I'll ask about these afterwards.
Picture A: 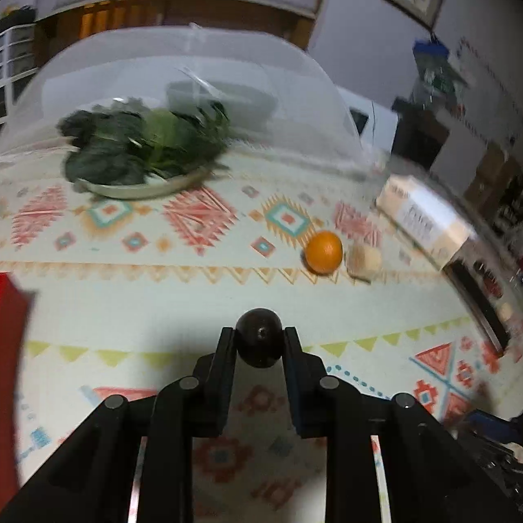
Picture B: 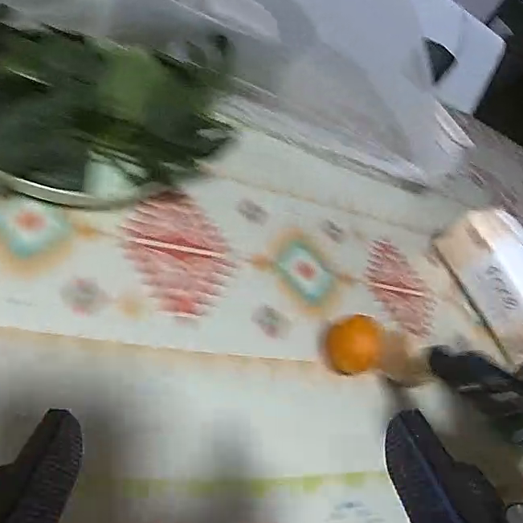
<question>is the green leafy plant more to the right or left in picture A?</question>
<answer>Left.</answer>
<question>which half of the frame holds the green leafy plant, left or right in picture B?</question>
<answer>Left.</answer>
